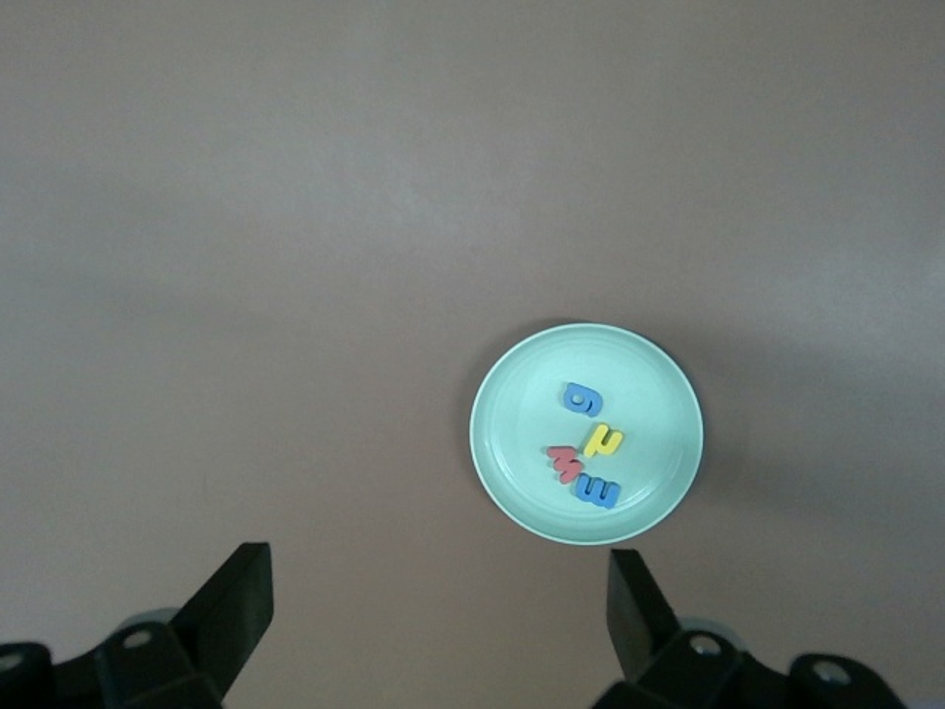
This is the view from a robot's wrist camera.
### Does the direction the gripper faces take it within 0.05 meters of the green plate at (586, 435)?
No.

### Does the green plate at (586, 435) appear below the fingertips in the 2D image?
No.

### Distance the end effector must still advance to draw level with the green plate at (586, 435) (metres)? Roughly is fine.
0.35 meters.

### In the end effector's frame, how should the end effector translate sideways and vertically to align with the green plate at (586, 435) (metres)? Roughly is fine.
Right: 0.11 meters, then down: 0.04 meters.

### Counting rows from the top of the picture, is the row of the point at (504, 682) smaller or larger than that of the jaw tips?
Larger.

